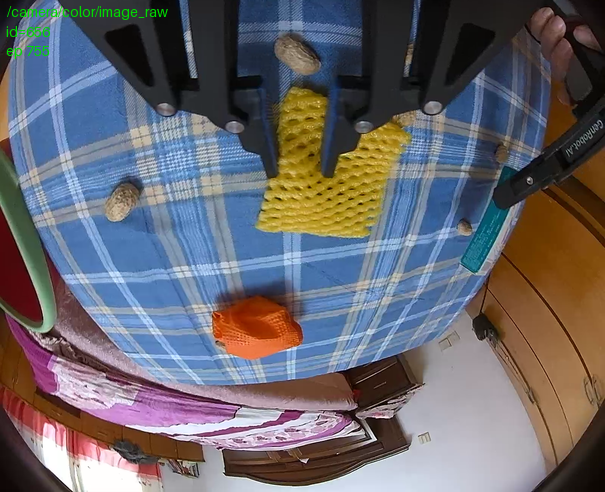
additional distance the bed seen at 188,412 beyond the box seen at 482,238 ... 416 mm.
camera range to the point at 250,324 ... 169 mm.
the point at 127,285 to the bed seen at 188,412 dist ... 764 mm.
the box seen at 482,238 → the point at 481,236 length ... 1 mm.
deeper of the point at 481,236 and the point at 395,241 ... The point at 395,241.
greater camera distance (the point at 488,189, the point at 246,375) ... The point at 246,375.
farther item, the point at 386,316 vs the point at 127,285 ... The point at 386,316.
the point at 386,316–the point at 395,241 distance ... 130 mm.
